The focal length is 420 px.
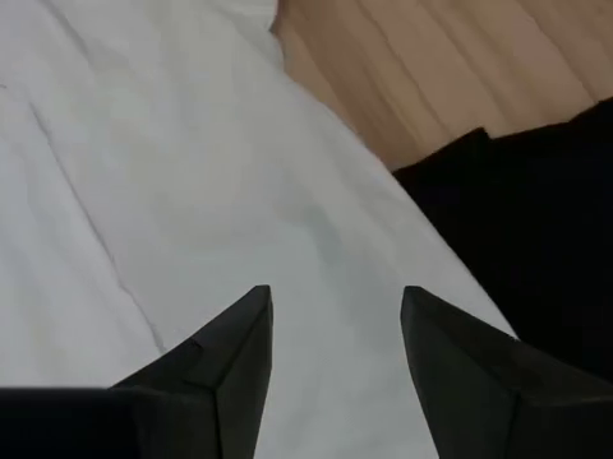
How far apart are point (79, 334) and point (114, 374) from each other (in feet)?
0.118

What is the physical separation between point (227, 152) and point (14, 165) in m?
0.160

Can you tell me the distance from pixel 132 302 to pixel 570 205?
284mm

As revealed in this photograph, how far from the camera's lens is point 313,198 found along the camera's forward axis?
0.279 metres

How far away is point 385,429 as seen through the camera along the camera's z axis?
250mm

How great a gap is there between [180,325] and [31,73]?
227 mm

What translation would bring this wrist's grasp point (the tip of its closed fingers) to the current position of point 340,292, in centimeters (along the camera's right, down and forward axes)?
(1.4, 2.2, 15.8)

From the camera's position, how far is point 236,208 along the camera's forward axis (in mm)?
281

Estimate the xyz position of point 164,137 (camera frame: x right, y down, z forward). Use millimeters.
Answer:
(-102, -66, 294)

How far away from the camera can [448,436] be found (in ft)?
0.263

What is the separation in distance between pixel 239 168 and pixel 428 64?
0.497ft

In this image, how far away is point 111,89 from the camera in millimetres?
303

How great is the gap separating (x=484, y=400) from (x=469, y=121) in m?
0.250

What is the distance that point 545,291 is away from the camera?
0.242 m

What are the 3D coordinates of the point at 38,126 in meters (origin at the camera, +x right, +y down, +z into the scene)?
(-0.199, -0.077, 0.300)

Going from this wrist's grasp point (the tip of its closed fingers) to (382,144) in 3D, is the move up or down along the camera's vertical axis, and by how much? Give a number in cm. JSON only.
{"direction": "up", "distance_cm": 7.7}

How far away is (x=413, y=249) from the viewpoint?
26.9cm

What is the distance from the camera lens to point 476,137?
276 millimetres

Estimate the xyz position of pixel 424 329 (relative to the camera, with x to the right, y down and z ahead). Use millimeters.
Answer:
(25, 22, 90)

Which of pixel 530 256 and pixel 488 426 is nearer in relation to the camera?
pixel 488 426

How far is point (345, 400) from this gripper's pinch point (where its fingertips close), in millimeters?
170

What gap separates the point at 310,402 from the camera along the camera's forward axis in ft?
0.838

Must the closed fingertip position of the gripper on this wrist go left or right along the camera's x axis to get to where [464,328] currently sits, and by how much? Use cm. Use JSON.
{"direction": "right", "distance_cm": 2.2}
